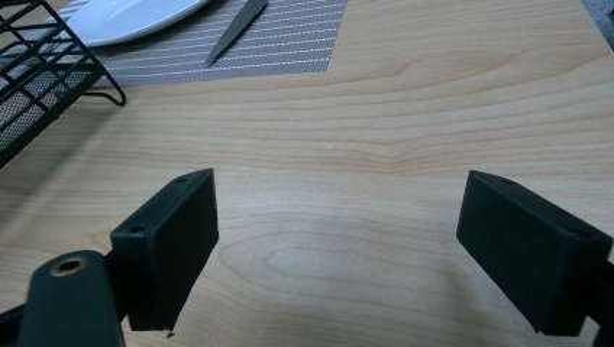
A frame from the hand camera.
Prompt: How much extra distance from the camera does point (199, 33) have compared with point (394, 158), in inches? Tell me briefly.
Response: Close to 5.4 inches.

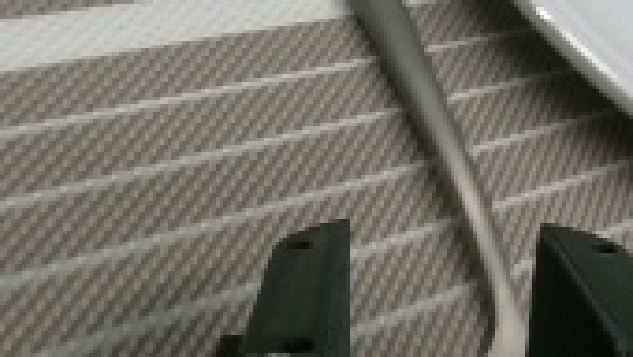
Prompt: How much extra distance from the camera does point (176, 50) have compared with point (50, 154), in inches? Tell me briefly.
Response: Close to 0.8 inches.

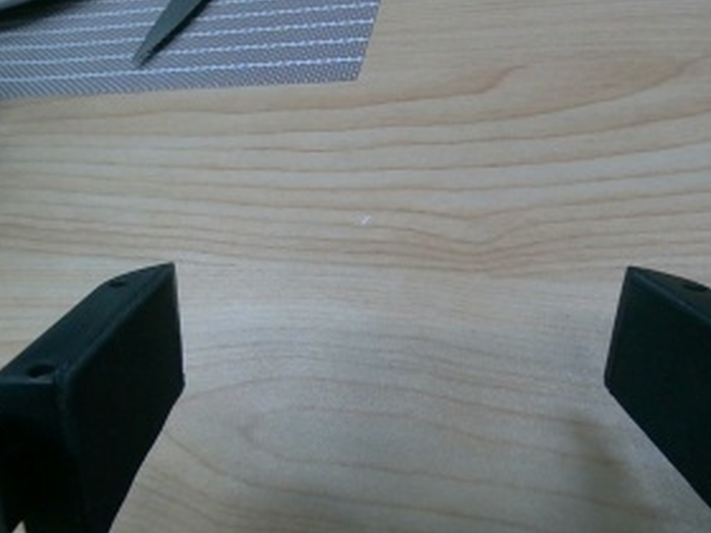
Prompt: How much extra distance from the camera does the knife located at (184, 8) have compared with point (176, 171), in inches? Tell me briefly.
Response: Close to 2.4 inches.

